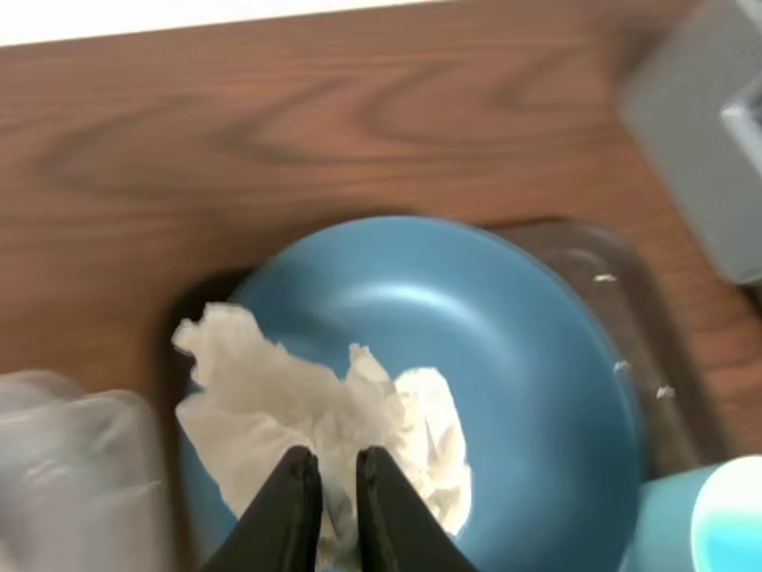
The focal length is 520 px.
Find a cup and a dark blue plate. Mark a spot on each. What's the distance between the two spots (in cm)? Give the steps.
Cup: at (737, 516), depth ≈ 22.6 cm
Dark blue plate: at (414, 286), depth ≈ 28.0 cm
Gap in the image plane ≈ 16.8 cm
Depth gap = 28.0 - 22.6 = 5.4 cm
Total distance = sqrt(gap in the image plane^2 + depth gap^2) = sqrt(16.8^2 + 5.4^2) = 17.6 cm
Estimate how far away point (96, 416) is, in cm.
25.1
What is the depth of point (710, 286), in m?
0.34
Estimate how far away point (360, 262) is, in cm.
27.1
